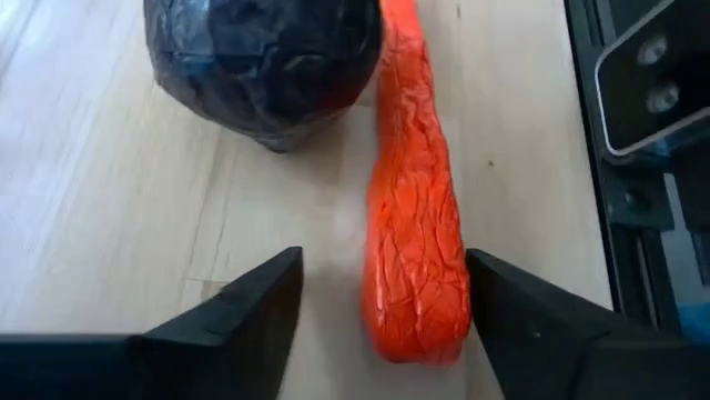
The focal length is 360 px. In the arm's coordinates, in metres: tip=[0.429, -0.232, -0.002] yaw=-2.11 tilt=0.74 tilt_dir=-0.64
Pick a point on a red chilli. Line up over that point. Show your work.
Red chilli: at (416, 223)
Going straight down, the gripper lands at: (390, 266)
Offset right in the picture ≈ 0.004 m
Offset up in the picture ≈ 0.007 m
Picture right, in the arm's axes = (cos(yaw), sin(yaw)) = (cos(-2.11), sin(-2.11)) = (-0.513, -0.858)
Picture up, in the arm's axes = (-sin(yaw), cos(yaw)) = (0.858, -0.513)
Move = offset right * picture right + offset up * picture up = 0.004 * (-0.513, -0.858) + 0.007 * (0.858, -0.513) = (0.004, -0.007) m
Goal = tip + move = (0.429, -0.232) + (0.004, -0.007) = (0.433, -0.239) m
Distance to move = sqrt(0.004^2 + (-0.007)^2) = 0.008 m
Lined up to begin with (within 0.02 m)? 0.008 < 0.02, so yes
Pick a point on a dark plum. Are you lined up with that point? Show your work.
Dark plum: at (261, 60)
Going straight down, the gripper lands at: (390, 266)
Offset right in the picture ≈ -0.035 m
Offset up in the picture ≈ 0.033 m
Picture right, in the arm's axes = (cos(yaw), sin(yaw)) = (cos(-2.11), sin(-2.11)) = (-0.513, -0.858)
Picture up, in the arm's axes = (-sin(yaw), cos(yaw)) = (0.858, -0.513)
Move = offset right * picture right + offset up * picture up = -0.035 * (-0.513, -0.858) + 0.033 * (0.858, -0.513) = (0.046, 0.013) m
Goal = tip + move = (0.429, -0.232) + (0.046, 0.013) = (0.475, -0.219) m
Distance to move = sqrt(0.046^2 + 0.013^2) = 0.048 m
Lined up (within 0.02 m)? 0.048 >= 0.02, so no
